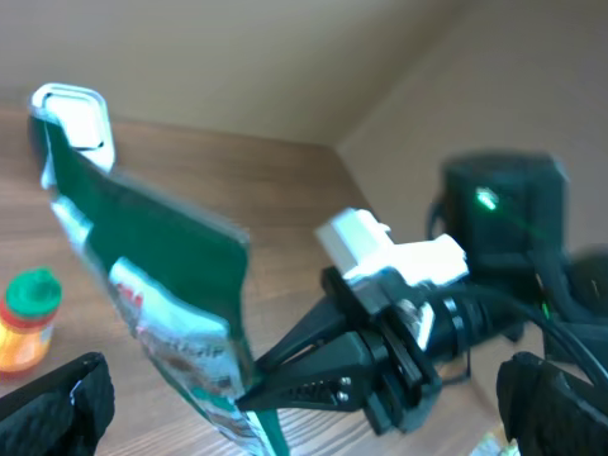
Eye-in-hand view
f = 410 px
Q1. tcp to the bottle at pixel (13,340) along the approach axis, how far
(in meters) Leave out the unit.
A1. 0.204

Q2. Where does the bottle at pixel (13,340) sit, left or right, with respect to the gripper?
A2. left

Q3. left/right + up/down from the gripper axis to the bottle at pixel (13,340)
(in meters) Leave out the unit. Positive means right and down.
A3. [-0.260, 0.171]

